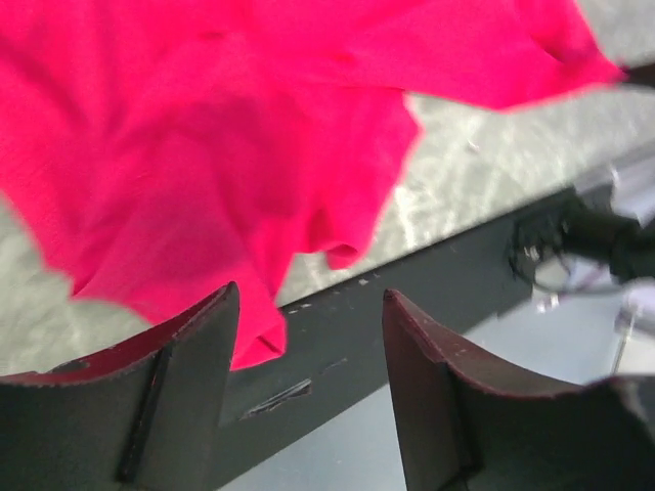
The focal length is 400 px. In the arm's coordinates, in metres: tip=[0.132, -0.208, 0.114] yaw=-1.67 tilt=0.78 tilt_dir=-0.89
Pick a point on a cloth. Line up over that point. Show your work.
Cloth: pixel (191, 142)
Where the gripper would land: (235, 241)
Gap right in the picture ≈ -0.015 m
Gap up in the picture ≈ 0.050 m
Picture right, in the arm's axes = (cos(yaw), sin(yaw)) = (cos(-1.67), sin(-1.67)) = (-0.099, -0.995)
Picture up, in the arm's axes = (-sin(yaw), cos(yaw)) = (0.995, -0.099)
Move = gap right * picture right + gap up * picture up = -0.015 * (-0.099, -0.995) + 0.050 * (0.995, -0.099) = (0.051, 0.010) m
New position = tip + move = (0.132, -0.208) + (0.051, 0.010) = (0.183, -0.198) m
Length of the move = sqrt(0.051^2 + 0.010^2) = 0.052 m
Lined up to begin with (within 0.02 m)? 0.052 >= 0.02, so no
